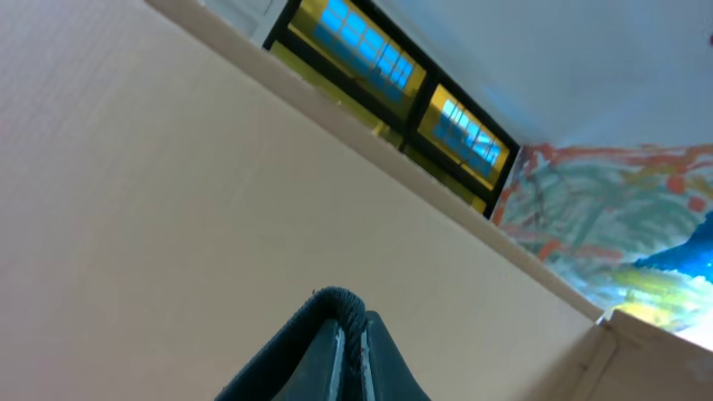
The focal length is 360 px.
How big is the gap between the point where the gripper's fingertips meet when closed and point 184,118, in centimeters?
33.2

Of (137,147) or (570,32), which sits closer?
(137,147)

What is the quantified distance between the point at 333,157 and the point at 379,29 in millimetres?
1415

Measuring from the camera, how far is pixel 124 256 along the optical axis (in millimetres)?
354

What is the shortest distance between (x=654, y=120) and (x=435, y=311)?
188.1 cm

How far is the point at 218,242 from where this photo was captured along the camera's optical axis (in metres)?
0.395

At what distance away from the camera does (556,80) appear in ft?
5.473

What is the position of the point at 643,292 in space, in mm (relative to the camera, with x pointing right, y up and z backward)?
(1575, -502, -1967)

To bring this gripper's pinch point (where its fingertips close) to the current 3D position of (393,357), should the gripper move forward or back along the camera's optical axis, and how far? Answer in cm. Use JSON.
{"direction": "back", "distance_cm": 2.7}

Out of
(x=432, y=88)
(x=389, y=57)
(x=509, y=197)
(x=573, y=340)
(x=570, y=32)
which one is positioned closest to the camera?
(x=573, y=340)

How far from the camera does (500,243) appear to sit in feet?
2.033

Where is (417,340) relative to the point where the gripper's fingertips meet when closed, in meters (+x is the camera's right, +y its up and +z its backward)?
(0.095, -0.183, -0.468)

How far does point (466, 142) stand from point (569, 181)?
35.68 inches

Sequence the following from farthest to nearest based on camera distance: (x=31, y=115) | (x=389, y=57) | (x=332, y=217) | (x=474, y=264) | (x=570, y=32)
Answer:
(x=389, y=57) → (x=570, y=32) → (x=474, y=264) → (x=332, y=217) → (x=31, y=115)

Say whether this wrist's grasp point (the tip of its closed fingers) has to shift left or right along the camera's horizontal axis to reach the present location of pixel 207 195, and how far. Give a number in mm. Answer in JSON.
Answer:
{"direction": "left", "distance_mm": 156}

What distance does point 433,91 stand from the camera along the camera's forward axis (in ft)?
6.061

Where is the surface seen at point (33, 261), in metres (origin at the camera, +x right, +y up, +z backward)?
(-0.289, -0.054, -0.320)

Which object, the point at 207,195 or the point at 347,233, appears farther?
the point at 347,233

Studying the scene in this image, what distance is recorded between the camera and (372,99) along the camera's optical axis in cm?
169.7

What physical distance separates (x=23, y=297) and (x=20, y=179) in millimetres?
107

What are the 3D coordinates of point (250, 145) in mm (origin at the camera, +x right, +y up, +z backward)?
(-116, 61, -392)

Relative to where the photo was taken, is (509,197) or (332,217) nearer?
(332,217)

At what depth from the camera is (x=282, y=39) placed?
145.4 cm

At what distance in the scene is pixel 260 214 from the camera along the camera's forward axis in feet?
1.351

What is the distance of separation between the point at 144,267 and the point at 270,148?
0.584 ft

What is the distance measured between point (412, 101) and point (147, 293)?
162.8 cm

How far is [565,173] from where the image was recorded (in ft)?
7.949
